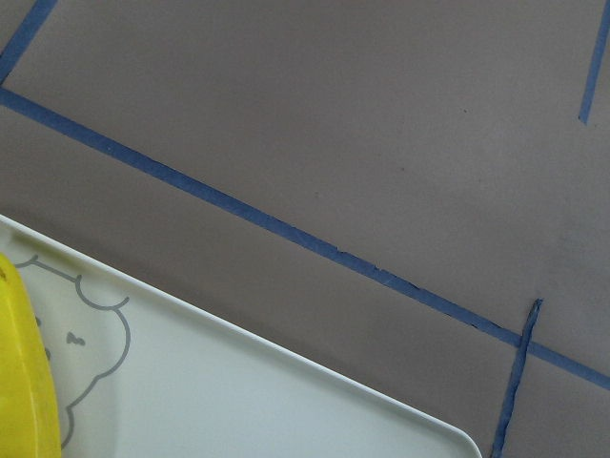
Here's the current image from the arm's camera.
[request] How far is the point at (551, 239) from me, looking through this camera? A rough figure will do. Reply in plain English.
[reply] Relative to the camera, the point at (551, 239) sits at a depth of 36 centimetres.
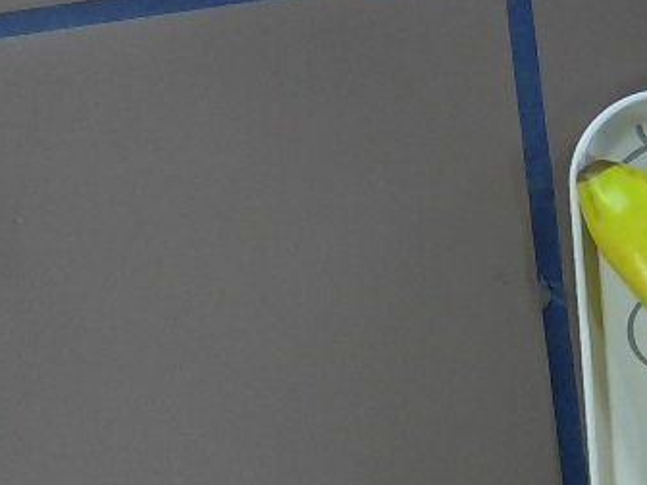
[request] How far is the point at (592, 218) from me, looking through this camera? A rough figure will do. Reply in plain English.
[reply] Relative to the camera, the point at (592, 218) sits at a depth of 33 centimetres.
